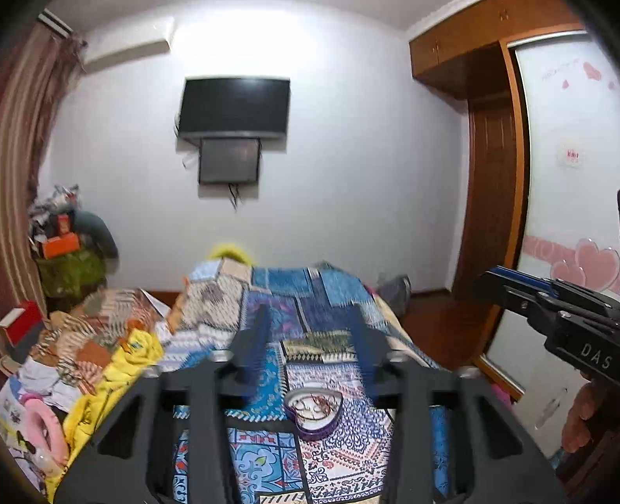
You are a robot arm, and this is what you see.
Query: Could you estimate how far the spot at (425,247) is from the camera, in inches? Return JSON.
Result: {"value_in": 79.3}
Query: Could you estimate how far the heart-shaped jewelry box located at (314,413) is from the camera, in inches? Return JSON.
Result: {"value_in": 13.0}
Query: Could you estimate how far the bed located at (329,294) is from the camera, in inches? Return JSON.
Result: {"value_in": 37.4}
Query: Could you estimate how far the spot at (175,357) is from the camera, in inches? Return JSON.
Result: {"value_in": 20.1}
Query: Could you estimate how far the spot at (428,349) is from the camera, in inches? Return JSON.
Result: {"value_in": 54.8}
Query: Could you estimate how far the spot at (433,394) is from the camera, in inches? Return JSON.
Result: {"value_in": 2.4}
